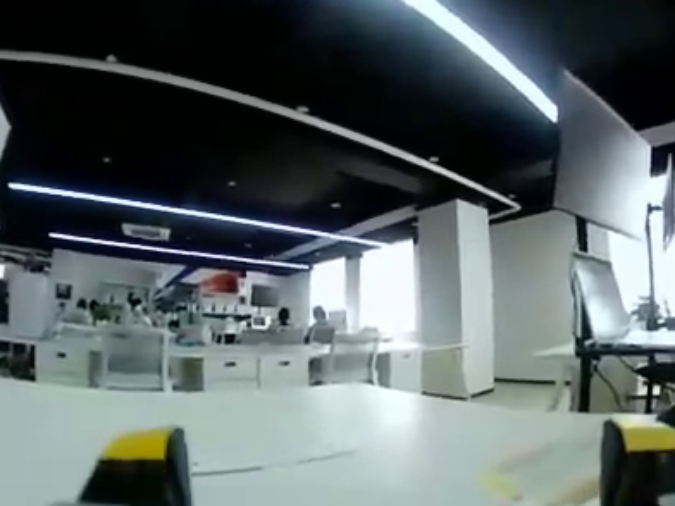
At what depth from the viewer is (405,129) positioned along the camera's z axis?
351.6 cm

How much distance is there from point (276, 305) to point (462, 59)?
4.393 meters

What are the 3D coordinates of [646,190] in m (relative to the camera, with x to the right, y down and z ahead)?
(1.077, -0.238, 0.921)

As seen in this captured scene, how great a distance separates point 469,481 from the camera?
397 millimetres

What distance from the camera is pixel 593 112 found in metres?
0.749

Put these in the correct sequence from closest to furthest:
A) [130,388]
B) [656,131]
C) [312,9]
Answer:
[130,388] < [312,9] < [656,131]

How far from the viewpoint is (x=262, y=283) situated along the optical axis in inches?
248.61

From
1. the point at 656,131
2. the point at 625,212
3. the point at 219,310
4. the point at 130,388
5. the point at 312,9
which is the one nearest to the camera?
the point at 625,212

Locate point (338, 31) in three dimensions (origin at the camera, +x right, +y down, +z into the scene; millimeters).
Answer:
(-48, -1632, 2330)

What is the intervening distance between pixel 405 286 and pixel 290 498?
5517 millimetres

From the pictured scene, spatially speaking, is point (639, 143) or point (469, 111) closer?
point (639, 143)

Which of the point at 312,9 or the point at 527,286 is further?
the point at 527,286

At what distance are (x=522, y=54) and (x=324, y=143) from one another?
221.3cm

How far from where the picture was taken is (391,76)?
110.19 inches

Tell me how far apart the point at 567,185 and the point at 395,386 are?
2.767 m

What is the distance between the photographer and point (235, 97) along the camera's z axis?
281.3 centimetres

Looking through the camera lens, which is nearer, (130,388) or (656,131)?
(130,388)

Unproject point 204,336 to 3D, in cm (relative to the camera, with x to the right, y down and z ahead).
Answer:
(-126.2, 75.9, 316.6)

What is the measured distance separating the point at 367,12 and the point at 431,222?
3.408 meters

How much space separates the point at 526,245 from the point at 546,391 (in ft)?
7.153

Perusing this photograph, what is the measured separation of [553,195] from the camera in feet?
2.353

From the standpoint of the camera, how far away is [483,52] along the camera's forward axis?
195.2 centimetres

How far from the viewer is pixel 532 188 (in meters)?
4.602
